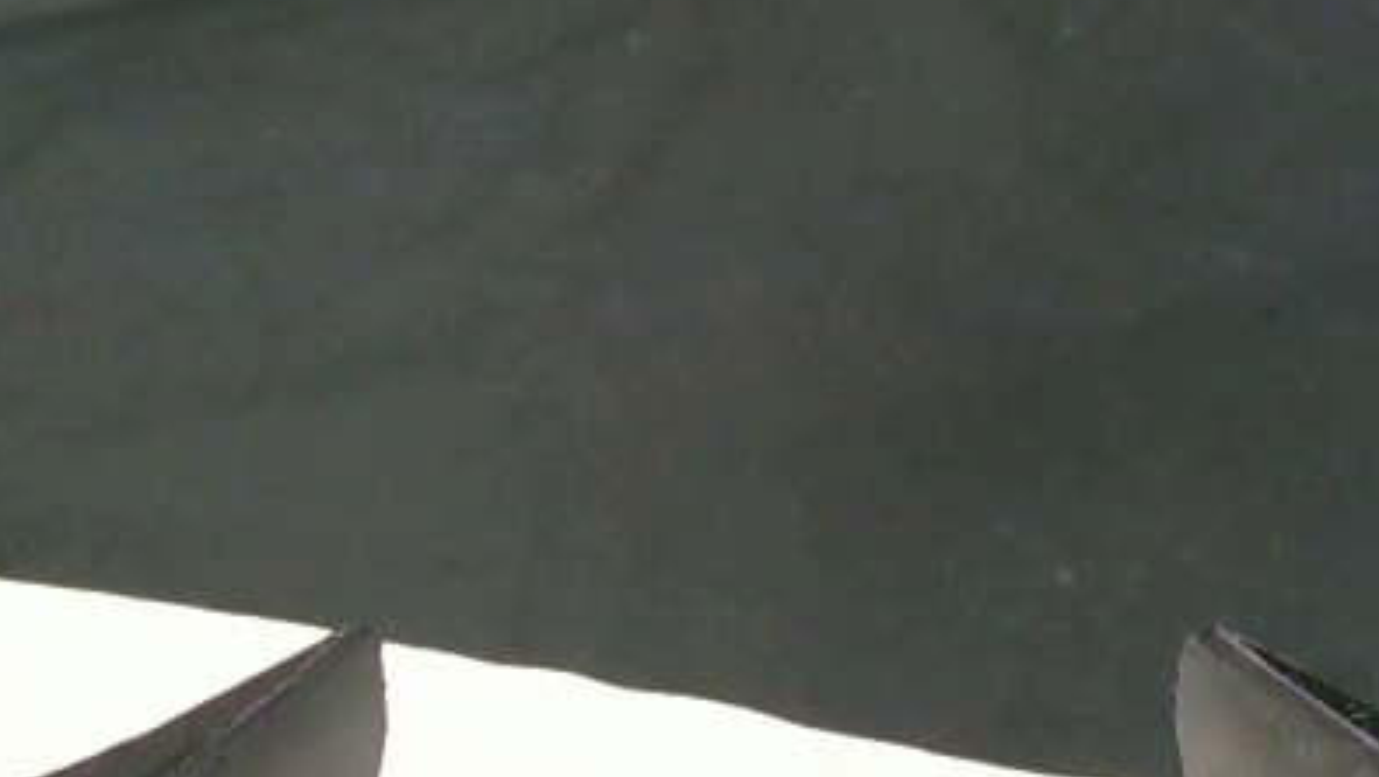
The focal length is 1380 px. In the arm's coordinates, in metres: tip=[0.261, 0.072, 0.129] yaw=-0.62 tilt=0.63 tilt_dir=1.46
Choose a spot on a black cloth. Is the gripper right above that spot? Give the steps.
Black cloth: at (827, 180)
Where the gripper would land: (1001, 391)
Gap right in the image ≈ -0.033 m
Gap up in the image ≈ 0.038 m
Image right, in the arm's axes = (cos(yaw), sin(yaw)) = (cos(-0.62), sin(-0.62)) = (0.814, -0.581)
Image up, in the arm's axes = (-sin(yaw), cos(yaw)) = (0.581, 0.814)
Move = gap right · image right + gap up · image up = -0.033 · (0.814, -0.581) + 0.038 · (0.581, 0.814) = (-0.005, 0.050) m
Goal = tip + move = (0.261, 0.072) + (-0.005, 0.050) = (0.256, 0.122) m
Distance to move = √((-0.005)² + 0.050²) = 0.050 m
Lined up (within 0.02 m)? 0.050 ≥ 0.02, so no
